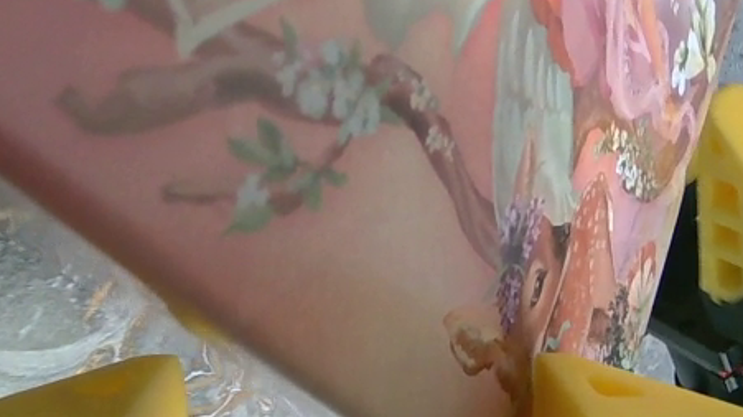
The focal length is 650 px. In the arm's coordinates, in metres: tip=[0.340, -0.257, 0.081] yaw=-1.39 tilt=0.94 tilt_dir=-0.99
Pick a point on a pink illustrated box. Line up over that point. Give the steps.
Pink illustrated box: pixel (345, 35)
Going straight down, the gripper lands at: (353, 391)
Gap right in the picture ≈ -0.026 m
Gap up in the picture ≈ 0.049 m
Picture right, in the arm's axes = (cos(yaw), sin(yaw)) = (cos(-1.39), sin(-1.39)) = (0.180, -0.984)
Picture up, in the arm's axes = (-sin(yaw), cos(yaw)) = (0.984, 0.180)
Move = gap right * picture right + gap up * picture up = -0.026 * (0.180, -0.984) + 0.049 * (0.984, 0.180) = (0.044, 0.034) m
New position = tip + move = (0.340, -0.257) + (0.044, 0.034) = (0.384, -0.223) m
Length of the move = sqrt(0.044^2 + 0.034^2) = 0.056 m
Already lined up (within 0.02 m)? 0.056 >= 0.02, so no
